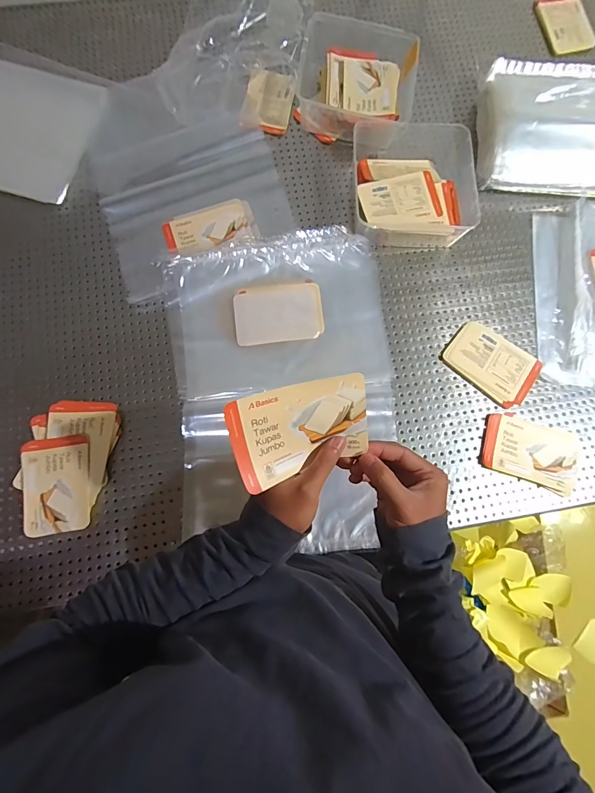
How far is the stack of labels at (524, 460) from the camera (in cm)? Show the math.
Endpoints: (482, 438), (578, 468)
Real size ≈ 15.2 cm
Size in the image = √((578 - 482)² + (468 - 438)²) = 101 px
Focal length ≈ 370 px
Distance = focal length · real size / size in the image = 370 · 15.2 / 101 = 55.7 cm
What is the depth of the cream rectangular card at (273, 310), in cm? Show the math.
Endpoints: (233, 318), (322, 308)
Real size ≈ 14.0 cm
Size in the image = √((322 - 233)² + (318 - 308)²) = 90 px
Distance = focal length · real size / size in the image = 370 · 14.0 / 90 = 57.6 cm
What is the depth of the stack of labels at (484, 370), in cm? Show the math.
Endpoints: (453, 335), (529, 390)
Real size ≈ 15.0 cm
Size in the image = √((529 - 453)² + (390 - 335)²) = 94 px
Distance = focal length · real size / size in the image = 370 · 15.0 / 94 = 59.0 cm
